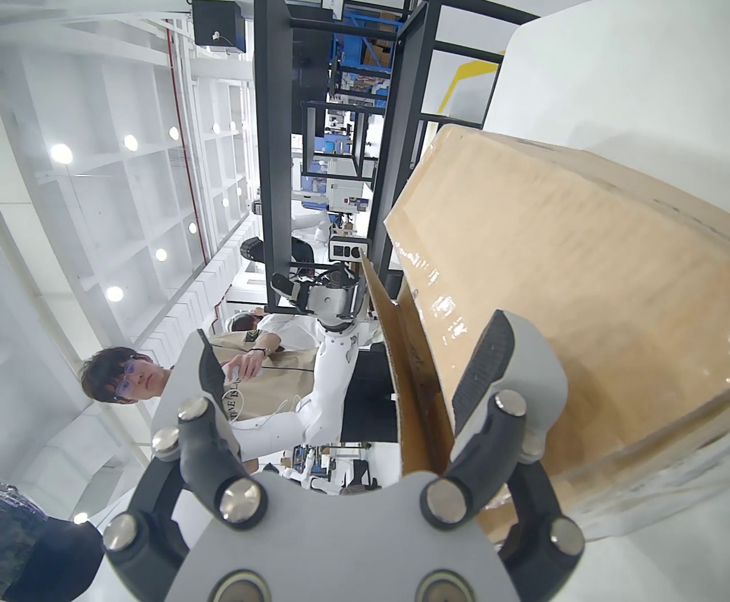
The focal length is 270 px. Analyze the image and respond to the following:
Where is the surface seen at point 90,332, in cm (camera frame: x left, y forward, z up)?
(269.7, 275.4, -29.0)

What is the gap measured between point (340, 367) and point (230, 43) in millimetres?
4004

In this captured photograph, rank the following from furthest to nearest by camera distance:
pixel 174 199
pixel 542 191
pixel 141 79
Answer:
pixel 174 199 → pixel 141 79 → pixel 542 191

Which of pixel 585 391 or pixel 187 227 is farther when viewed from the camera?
pixel 187 227

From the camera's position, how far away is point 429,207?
249 mm

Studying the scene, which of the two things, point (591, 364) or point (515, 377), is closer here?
point (515, 377)

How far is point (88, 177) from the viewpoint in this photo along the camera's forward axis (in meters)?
2.967

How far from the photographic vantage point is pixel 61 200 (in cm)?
267.4

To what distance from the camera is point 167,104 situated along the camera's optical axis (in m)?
3.971

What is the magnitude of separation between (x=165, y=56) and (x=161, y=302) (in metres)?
3.676

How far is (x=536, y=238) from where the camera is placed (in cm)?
13.5

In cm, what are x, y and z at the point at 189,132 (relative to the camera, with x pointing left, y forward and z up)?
(258.5, 418.6, 271.6)

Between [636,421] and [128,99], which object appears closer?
[636,421]

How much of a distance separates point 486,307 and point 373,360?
2.525ft

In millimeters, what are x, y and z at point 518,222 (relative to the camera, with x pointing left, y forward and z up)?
(-93, 149, 45)

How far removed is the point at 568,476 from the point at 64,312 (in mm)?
3859

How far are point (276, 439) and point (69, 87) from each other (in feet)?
14.119

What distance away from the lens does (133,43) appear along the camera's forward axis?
125.80 inches

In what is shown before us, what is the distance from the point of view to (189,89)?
154.08 inches

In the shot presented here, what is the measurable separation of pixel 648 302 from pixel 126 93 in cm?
521.6

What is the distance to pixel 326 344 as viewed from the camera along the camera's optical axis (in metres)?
0.576

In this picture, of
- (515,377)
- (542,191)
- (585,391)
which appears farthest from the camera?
(542,191)

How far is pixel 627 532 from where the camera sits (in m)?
0.202
